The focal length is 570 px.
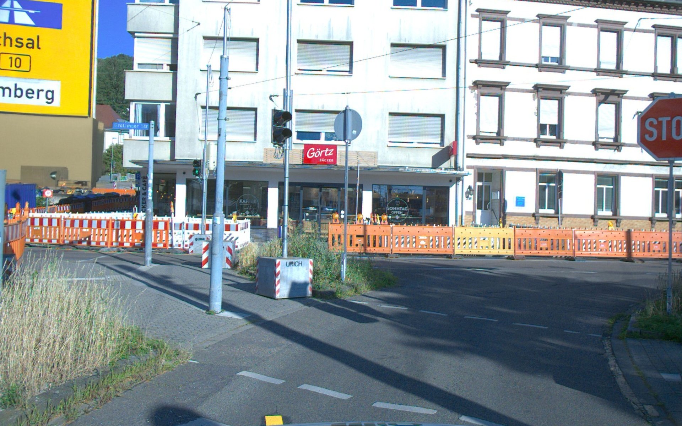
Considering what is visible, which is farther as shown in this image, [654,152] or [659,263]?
[659,263]

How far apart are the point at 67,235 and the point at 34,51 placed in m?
16.8

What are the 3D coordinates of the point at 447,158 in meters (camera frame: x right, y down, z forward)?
(4.51, -2.19, 25.72)

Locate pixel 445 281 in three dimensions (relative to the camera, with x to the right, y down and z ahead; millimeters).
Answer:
(2134, 1490, 12415)

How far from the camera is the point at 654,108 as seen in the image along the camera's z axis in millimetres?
8380

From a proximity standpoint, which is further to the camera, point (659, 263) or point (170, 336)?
point (659, 263)

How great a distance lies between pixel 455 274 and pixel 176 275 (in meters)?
6.47

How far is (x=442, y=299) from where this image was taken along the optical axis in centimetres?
988

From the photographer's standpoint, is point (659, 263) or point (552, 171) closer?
point (659, 263)

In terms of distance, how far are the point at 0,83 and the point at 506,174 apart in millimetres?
23382

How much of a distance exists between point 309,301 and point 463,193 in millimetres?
17771

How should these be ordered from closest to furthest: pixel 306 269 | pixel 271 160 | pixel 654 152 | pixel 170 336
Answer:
1. pixel 170 336
2. pixel 654 152
3. pixel 306 269
4. pixel 271 160

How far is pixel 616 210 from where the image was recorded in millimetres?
27382

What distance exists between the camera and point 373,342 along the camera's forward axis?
667 cm

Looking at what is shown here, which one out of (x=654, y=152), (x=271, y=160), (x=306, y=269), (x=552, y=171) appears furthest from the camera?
(x=552, y=171)

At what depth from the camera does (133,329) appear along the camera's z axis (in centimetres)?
615

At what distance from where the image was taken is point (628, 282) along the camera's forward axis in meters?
13.6

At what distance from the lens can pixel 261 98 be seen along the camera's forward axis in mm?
25620

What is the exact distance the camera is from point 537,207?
26.5m

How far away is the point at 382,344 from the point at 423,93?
20562mm

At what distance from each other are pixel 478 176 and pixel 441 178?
7.95 feet

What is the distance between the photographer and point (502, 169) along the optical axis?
1034 inches

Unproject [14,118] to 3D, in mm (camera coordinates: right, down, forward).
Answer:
(-3163, -826, 5452)
